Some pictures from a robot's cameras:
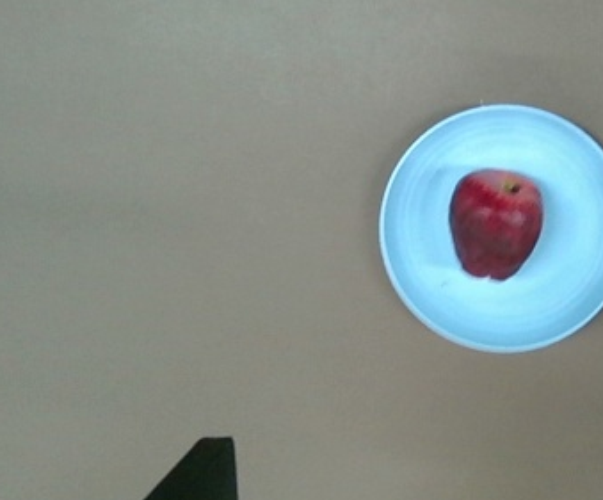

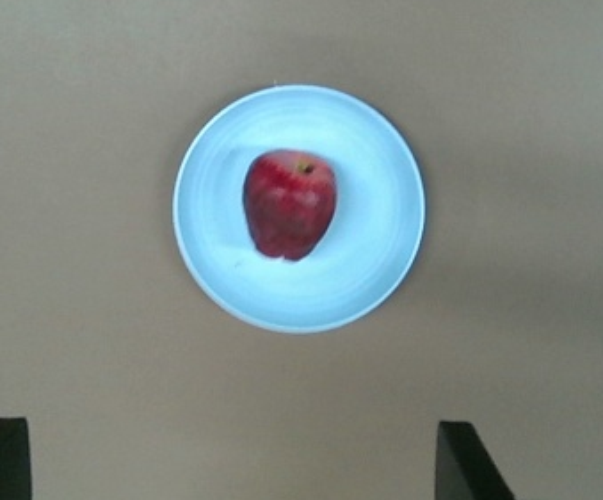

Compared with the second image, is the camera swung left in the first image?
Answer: yes
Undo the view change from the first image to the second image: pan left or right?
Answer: left
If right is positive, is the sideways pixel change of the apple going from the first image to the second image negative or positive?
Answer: negative
